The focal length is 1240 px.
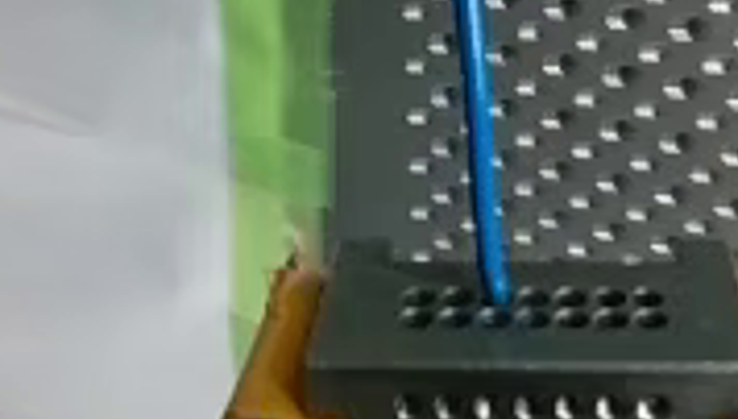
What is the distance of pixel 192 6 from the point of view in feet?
1.471

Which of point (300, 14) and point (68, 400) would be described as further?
point (68, 400)

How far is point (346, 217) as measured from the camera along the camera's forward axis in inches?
18.46

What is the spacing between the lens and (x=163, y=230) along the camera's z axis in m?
0.521

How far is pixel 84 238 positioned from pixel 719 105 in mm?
292

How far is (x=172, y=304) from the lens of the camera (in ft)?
1.783

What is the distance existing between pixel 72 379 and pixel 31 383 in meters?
0.030

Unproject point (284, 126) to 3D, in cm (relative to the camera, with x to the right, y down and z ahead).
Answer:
(-3.1, -3.0, 45.8)

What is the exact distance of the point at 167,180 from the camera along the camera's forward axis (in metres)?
0.505

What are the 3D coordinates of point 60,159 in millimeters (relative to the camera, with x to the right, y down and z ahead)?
(-126, -21, 535)

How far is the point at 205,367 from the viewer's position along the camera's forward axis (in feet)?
1.824

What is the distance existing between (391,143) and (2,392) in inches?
11.79

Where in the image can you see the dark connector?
(536,333)

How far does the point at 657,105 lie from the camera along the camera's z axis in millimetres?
384

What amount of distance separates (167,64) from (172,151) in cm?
3.9

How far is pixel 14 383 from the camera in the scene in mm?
636
